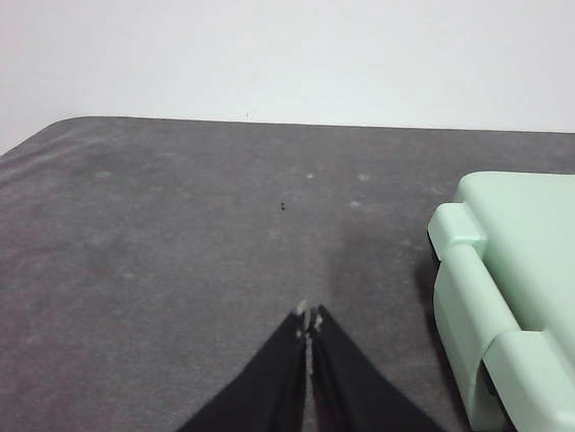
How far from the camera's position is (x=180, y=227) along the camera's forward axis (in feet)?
1.43

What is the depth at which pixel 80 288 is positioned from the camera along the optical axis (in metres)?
0.36

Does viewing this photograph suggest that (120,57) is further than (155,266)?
Yes

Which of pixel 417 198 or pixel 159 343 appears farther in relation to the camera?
pixel 417 198

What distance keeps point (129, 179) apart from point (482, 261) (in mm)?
390

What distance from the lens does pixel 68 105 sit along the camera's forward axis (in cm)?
70.8

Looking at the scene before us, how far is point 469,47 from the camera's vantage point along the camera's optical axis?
0.65 m

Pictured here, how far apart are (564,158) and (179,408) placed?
0.58m

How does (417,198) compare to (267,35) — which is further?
(267,35)

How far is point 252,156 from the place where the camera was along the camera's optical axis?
1.940ft

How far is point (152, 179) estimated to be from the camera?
20.74 inches

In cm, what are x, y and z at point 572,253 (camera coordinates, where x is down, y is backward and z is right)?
(2.0, -24.5, 15.4)

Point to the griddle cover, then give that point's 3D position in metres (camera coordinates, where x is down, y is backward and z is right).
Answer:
[546,292], at (0.037, -0.219, 0.125)

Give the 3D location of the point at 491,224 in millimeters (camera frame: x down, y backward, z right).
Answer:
(5, -279, 125)

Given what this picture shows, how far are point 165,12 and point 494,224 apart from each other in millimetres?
545

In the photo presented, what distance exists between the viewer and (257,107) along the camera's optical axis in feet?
2.30

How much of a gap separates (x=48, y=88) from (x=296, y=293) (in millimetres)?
552

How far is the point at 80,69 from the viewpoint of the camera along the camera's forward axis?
0.68 m
